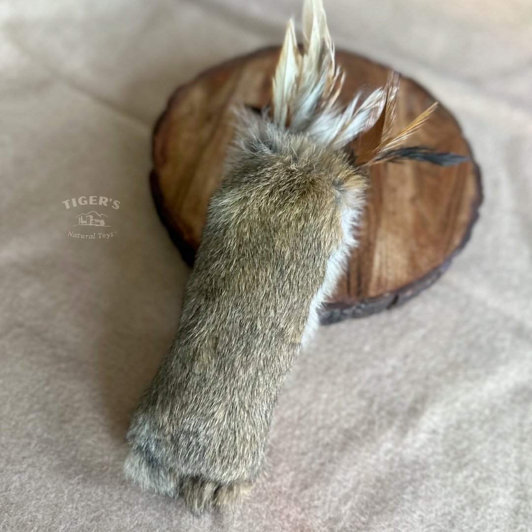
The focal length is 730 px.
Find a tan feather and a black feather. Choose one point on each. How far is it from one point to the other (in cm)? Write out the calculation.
Tan feather: at (285, 77), depth ≈ 42.8 cm
Black feather: at (421, 155), depth ≈ 44.3 cm
Difference across the image ≈ 9.4 cm
Depth difference = 44.3 − 42.8 = 1.5 cm
Total distance = √(difference across the image² + depth difference²) = √(9.4² + 1.5²) = 9.5 cm
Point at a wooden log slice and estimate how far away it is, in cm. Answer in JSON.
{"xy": [394, 193], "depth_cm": 51.1}
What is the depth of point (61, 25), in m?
0.63
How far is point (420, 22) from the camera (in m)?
0.67
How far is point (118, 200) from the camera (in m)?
0.54
